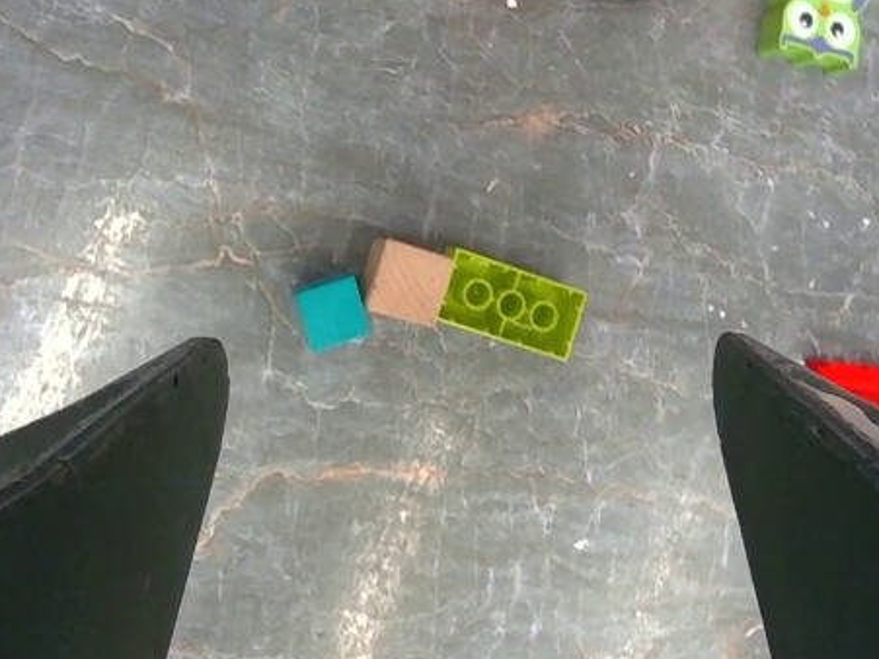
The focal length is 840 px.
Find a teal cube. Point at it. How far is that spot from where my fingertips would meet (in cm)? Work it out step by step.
Where the fingertips would meet: pixel (466, 351), depth ≈ 14.9 cm
Teal cube: pixel (332, 312), depth ≈ 33.9 cm
Ahead = object depth - fingertip depth = 33.9 - 14.9 = 19.0 cm
Right of the fingertips ≈ -5.6 cm
Down from the fingertips ≈ 0.8 cm
Distance = √(ahead² + right² + down²) = √(19.0² + (-5.6)² + 0.8²) = 19.8 cm
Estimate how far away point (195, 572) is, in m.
0.348
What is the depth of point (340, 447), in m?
0.365
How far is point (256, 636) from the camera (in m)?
0.355
